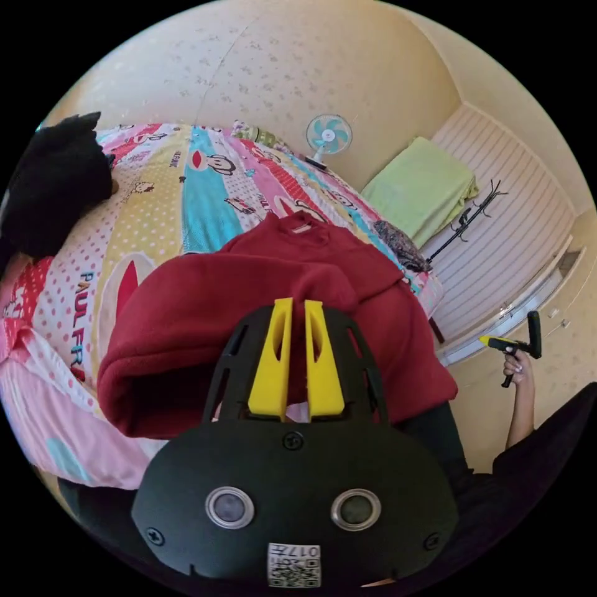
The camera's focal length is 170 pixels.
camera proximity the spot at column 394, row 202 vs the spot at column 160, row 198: The spot at column 160, row 198.
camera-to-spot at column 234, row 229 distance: 0.3 m.
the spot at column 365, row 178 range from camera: 2.2 m.
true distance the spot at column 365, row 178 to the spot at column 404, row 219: 0.9 m.
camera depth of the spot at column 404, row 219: 2.1 m.
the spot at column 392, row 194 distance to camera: 2.1 m.
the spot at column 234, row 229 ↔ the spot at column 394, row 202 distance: 2.6 m.
